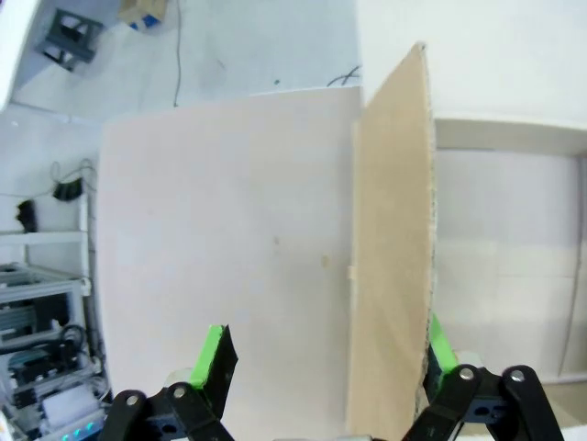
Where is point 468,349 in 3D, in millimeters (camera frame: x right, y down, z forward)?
(181, 128, 296)

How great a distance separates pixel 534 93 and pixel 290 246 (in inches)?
11.07

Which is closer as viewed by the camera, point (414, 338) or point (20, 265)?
point (414, 338)

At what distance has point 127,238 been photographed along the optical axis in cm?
45.0

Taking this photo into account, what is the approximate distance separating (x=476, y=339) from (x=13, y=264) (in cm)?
275.6

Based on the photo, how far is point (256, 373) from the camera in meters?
0.381

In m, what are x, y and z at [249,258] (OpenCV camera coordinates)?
(-0.052, 0.038, 0.380)

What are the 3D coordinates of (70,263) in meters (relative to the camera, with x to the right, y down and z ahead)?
(-1.415, 0.238, 1.770)

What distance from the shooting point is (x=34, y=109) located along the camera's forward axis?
96.8 centimetres

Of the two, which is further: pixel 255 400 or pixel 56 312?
pixel 56 312

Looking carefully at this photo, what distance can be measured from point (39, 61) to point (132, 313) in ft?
8.655

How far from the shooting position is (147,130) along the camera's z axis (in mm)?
435

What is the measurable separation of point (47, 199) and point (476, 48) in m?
2.530

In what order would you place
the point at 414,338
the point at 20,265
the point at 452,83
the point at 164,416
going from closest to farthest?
the point at 164,416, the point at 414,338, the point at 452,83, the point at 20,265

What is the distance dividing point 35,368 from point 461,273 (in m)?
2.279

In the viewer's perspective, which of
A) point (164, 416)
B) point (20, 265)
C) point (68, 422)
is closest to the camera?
point (164, 416)

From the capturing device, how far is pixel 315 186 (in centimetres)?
35.3

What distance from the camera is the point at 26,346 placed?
48.57 inches

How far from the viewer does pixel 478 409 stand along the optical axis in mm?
91

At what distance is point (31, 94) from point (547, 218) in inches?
127.51

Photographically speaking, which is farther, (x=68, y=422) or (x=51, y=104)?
(x=51, y=104)

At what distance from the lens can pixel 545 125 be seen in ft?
0.626

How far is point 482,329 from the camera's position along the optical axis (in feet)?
0.957
